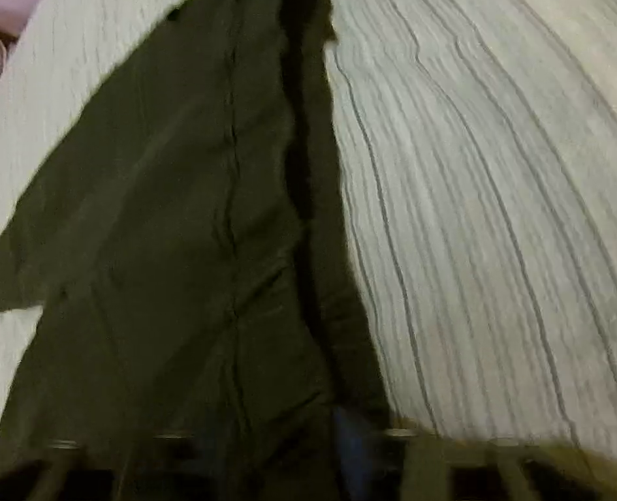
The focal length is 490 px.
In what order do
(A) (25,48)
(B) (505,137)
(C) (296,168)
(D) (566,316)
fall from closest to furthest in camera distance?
1. (D) (566,316)
2. (B) (505,137)
3. (C) (296,168)
4. (A) (25,48)

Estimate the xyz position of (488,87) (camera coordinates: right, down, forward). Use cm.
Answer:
(5.6, -5.1, 13.8)

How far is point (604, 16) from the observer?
111mm

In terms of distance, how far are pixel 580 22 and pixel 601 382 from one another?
101 millimetres

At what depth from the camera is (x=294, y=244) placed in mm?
161

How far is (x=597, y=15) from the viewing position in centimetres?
11.3

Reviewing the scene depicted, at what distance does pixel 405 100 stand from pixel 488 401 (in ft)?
0.34

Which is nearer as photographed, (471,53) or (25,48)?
(471,53)

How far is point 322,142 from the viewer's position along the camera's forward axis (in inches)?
7.07

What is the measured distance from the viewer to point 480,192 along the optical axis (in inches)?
5.27

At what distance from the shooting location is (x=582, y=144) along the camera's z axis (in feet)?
0.37

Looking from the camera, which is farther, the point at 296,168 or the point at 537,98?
the point at 296,168

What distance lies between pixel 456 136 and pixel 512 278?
0.159ft

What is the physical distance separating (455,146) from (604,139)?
0.156 ft

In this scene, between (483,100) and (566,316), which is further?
(483,100)

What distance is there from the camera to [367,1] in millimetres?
186

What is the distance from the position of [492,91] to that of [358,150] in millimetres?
55

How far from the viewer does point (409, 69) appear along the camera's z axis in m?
0.16

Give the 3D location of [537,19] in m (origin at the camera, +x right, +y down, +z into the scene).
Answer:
(0.071, -0.073, 0.128)

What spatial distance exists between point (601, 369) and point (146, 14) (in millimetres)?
434

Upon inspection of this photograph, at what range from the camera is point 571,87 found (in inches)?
4.63

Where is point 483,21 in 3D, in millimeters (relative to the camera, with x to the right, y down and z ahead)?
(59, -78, 143)

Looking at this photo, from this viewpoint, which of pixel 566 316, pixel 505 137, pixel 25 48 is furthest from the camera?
pixel 25 48
